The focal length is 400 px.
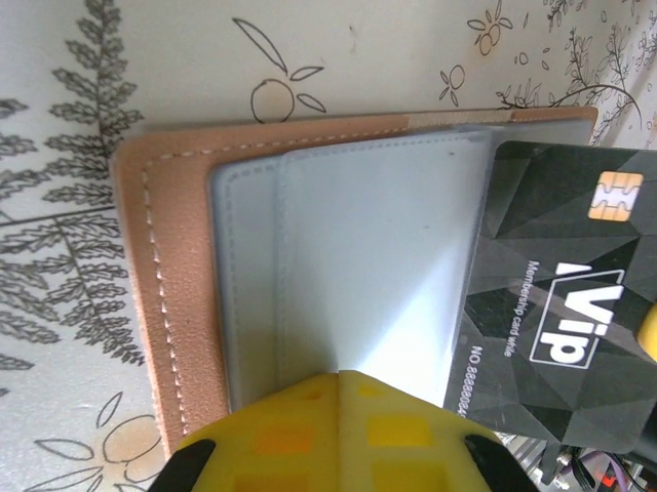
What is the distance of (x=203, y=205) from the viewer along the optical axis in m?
0.061

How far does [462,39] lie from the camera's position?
9.4 centimetres

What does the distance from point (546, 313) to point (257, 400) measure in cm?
7.7

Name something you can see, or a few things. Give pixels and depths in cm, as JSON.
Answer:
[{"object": "fern-printed tablecloth", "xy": [62, 205], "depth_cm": 5.4}]

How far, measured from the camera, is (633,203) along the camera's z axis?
90 mm

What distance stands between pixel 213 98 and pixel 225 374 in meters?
0.049

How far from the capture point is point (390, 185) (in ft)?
0.272

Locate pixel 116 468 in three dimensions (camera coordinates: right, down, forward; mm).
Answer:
(-40, 42, 74)

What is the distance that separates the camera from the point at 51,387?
0.062 metres

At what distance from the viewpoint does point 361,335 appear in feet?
0.309

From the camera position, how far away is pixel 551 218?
98mm

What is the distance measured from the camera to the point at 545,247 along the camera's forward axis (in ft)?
0.329

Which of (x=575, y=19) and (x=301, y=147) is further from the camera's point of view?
(x=575, y=19)

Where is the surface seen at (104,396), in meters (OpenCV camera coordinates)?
(-0.039, 0.026, 0.068)

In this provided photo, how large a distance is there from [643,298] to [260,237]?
0.093 metres

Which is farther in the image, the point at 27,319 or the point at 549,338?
the point at 549,338

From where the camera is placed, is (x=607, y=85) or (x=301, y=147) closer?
(x=301, y=147)

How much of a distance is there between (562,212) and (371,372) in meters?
0.061
